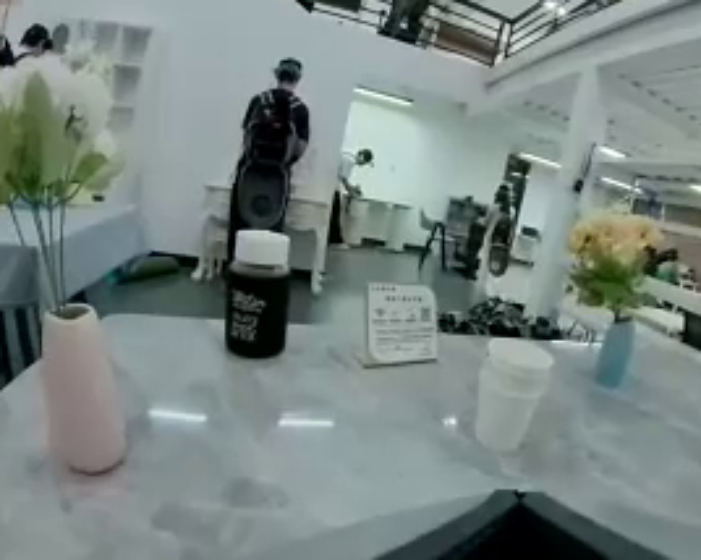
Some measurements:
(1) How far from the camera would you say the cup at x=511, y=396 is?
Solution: I'd estimate 36.3 centimetres.
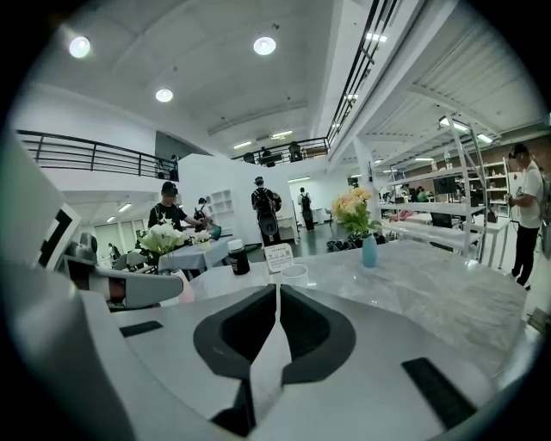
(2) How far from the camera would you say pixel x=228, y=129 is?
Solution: I'd estimate 541.9 centimetres.
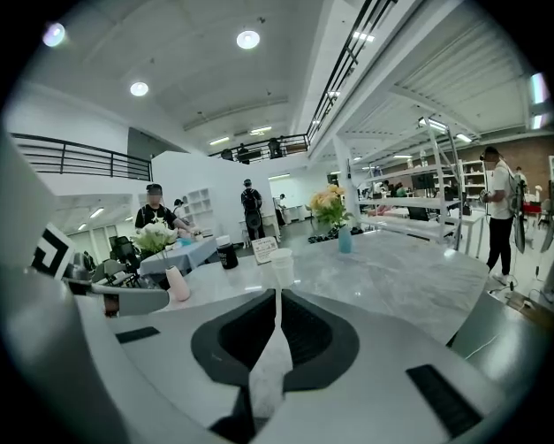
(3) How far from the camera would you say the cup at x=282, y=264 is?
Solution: I'd estimate 38.6 centimetres.
